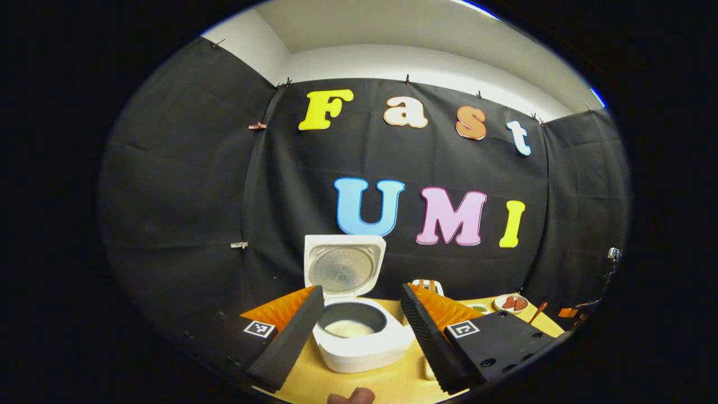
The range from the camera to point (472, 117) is 73.1cm.
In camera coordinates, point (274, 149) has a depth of 85.4cm.
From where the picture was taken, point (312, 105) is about 86.3cm away.
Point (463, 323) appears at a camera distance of 6.4cm.
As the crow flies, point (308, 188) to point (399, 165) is 46.8cm.
